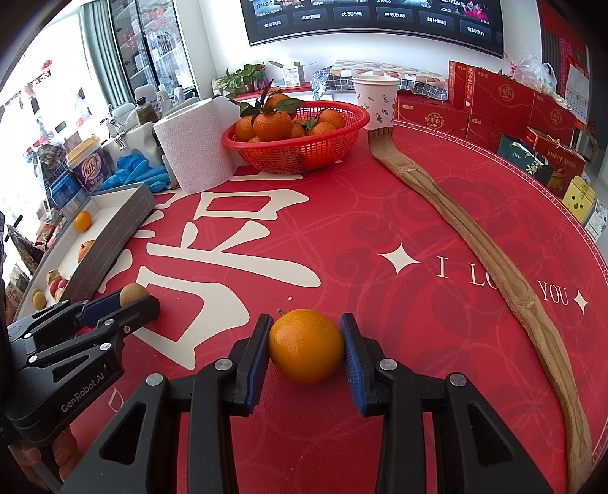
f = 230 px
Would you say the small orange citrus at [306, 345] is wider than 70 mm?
nope
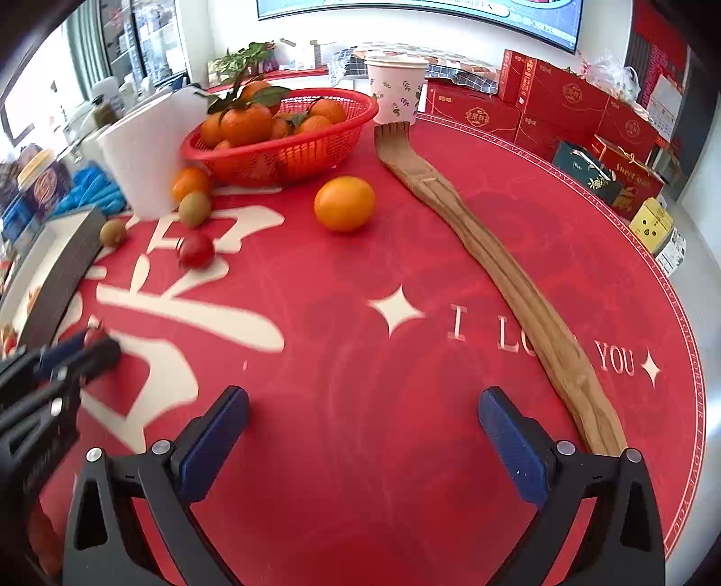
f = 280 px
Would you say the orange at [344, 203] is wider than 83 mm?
nope
